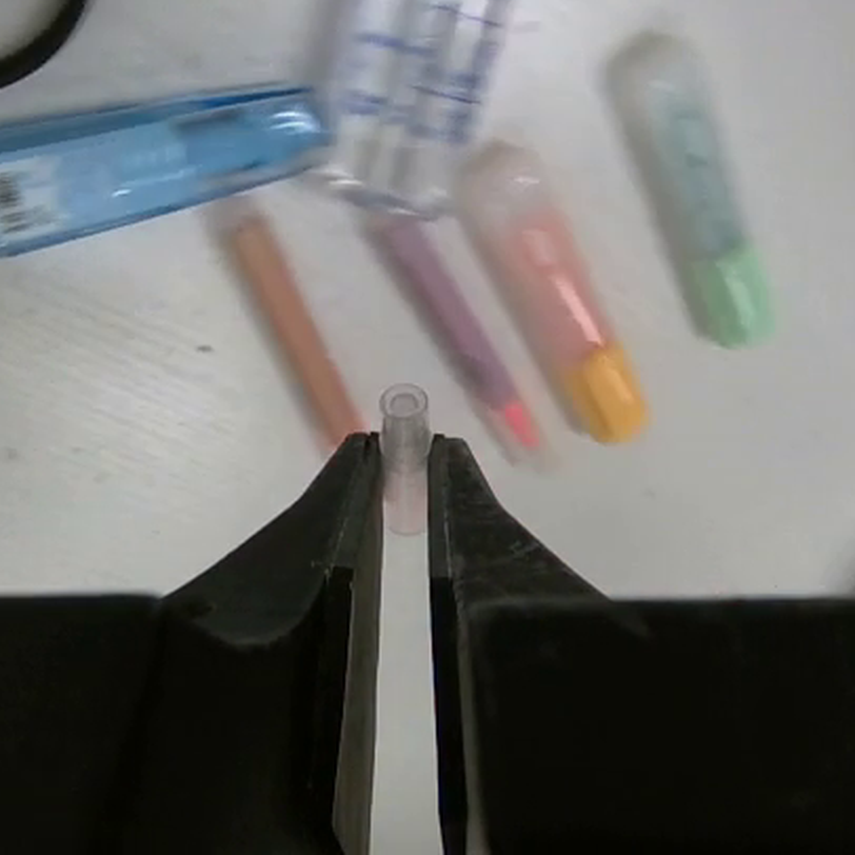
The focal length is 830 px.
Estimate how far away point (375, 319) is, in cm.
23.9
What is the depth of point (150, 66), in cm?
18.1
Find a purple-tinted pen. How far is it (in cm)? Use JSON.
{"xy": [407, 249], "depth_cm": 22.4}
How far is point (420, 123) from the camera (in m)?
0.190
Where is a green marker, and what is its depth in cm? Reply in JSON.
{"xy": [660, 85], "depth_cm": 23.7}
